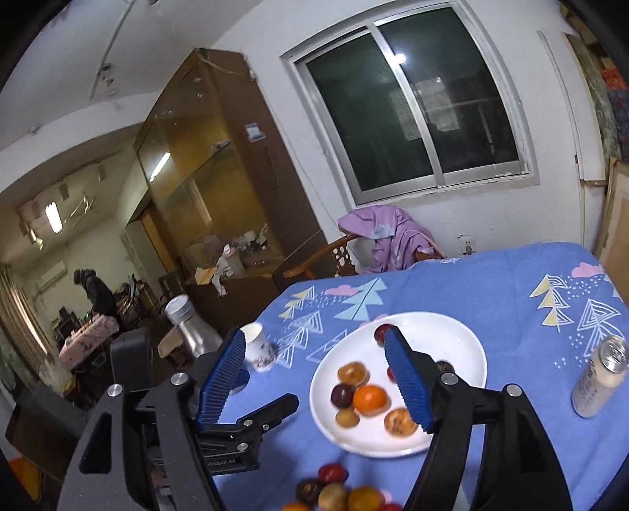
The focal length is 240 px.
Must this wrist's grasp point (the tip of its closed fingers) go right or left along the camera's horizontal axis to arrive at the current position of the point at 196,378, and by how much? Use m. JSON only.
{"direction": "left", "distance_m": 0.048}

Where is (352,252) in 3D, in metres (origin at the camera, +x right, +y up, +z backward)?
(0.225, 0.099, -1.498)

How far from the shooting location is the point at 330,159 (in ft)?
4.506

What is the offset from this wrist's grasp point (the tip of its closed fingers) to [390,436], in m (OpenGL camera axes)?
(0.091, -0.174, -0.111)

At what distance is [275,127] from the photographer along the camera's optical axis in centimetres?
131.5

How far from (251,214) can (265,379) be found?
41.39 inches

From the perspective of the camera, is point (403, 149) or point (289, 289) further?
point (403, 149)

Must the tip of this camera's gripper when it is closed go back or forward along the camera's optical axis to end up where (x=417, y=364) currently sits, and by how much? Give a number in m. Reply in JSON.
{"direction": "back", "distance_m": 0.041}

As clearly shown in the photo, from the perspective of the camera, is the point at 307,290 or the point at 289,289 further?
the point at 289,289

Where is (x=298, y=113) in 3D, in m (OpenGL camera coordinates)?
(-0.109, 0.929, -1.241)

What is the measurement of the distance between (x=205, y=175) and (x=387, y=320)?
4.534 ft

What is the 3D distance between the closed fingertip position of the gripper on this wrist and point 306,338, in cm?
40.4

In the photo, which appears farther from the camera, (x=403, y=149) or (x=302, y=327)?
(x=403, y=149)

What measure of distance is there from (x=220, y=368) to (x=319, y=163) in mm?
1448

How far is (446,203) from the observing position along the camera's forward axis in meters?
1.127

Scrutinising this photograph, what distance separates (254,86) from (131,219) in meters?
3.639

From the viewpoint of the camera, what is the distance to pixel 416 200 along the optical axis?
4.099 ft

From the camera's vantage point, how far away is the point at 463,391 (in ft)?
0.218

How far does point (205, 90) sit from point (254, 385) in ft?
4.667

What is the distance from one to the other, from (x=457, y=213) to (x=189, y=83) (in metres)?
1.721

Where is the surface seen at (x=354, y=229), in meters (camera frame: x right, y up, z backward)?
(0.186, 0.192, -1.180)

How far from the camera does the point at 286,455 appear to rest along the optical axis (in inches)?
10.67

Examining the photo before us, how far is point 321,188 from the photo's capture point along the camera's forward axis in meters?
1.453

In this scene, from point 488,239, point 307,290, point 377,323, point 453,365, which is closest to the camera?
point 453,365

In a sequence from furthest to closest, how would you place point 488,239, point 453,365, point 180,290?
point 180,290
point 488,239
point 453,365

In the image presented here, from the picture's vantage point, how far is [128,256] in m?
3.755

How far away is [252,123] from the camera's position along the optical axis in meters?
1.163
